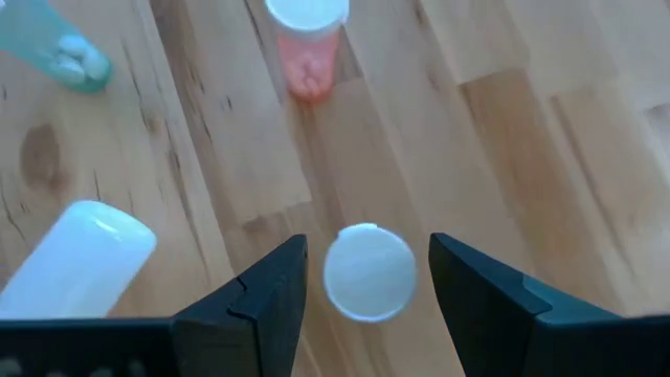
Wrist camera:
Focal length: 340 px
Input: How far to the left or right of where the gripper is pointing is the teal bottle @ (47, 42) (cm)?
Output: About 12.2 cm left, I think.
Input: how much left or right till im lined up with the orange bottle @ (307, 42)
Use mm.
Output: About 22 mm left, I think.
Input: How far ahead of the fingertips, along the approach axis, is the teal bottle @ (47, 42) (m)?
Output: About 0.043 m, forward only.
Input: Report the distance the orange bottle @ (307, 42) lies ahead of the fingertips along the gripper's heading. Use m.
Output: About 0.027 m, forward only.
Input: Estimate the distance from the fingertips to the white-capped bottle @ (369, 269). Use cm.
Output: roughly 1.6 cm
